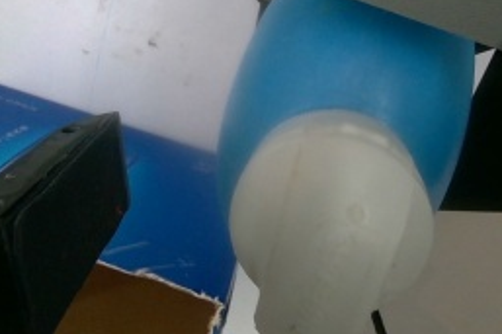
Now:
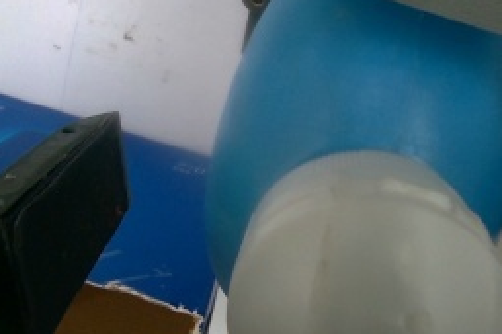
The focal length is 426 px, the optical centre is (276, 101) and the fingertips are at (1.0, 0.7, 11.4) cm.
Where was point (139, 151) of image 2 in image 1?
[162, 151]
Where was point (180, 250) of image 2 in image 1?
[202, 243]
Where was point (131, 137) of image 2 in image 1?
[154, 138]
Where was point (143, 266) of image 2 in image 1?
[169, 256]
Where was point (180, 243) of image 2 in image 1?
[202, 236]
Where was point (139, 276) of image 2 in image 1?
[165, 265]
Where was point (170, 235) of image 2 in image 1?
[193, 229]
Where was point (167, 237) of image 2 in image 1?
[189, 231]
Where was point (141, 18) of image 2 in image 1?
[164, 25]
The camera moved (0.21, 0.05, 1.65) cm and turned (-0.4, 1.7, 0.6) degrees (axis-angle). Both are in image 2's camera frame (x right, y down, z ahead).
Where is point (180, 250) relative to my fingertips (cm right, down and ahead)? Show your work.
Same point in image 1: (202, 243)
Lens distortion: small, but the parallax is too slight for a reliable depth
Depth: about 23.1 cm
Right of the camera = (x - centre x) * depth / focal length = (180 - 276) * 23.1 / 426 = -5.2 cm
Down from the camera = (y - centre y) * depth / focal length = (250 - 101) * 23.1 / 426 = 8.1 cm
From the fingertips = (right, down, depth) - fingertips = (-5.2, 8.1, 23.1) - (1.0, 0.7, 11.4) = (-6.2, 7.4, 11.7) cm
Between the fingers? no
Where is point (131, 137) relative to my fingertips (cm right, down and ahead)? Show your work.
Same point in image 1: (154, 138)
Lens distortion: small, but the parallax is too slight for a reliable depth
Depth: about 34.0 cm
Right of the camera = (x - centre x) * depth / focal length = (131 - 276) * 34.0 / 426 = -11.6 cm
Down from the camera = (y - centre y) * depth / focal length = (137 - 101) * 34.0 / 426 = 2.9 cm
From the fingertips = (right, down, depth) - fingertips = (-11.6, 2.9, 34.0) - (1.0, 0.7, 11.4) = (-12.6, 2.2, 22.6) cm
Between the fingers? no
